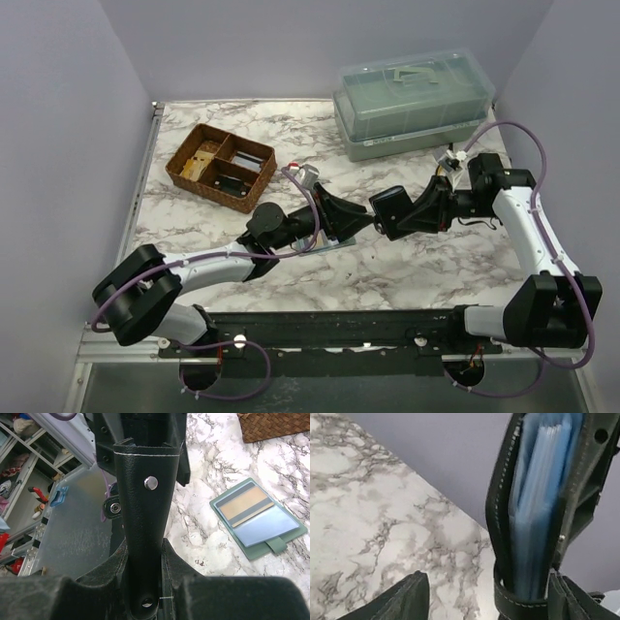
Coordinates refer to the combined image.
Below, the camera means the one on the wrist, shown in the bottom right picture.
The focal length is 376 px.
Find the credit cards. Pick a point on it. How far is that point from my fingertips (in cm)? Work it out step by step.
Where the fingertips would meet: pixel (487, 584), depth ≈ 14.9 cm
Credit cards: pixel (542, 484), depth ≈ 13.7 cm
Forward = object depth - fingertip depth = 13.7 - 14.9 = -1.2 cm
Right of the fingertips ≈ 2.0 cm
Down from the fingertips ≈ -3.8 cm
Distance = sqrt(forward^2 + right^2 + down^2) = sqrt((-1.2)^2 + 2.0^2 + (-3.8)^2) = 4.5 cm
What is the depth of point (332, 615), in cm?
37.9
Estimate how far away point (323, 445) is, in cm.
55.1
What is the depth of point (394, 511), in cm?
56.0
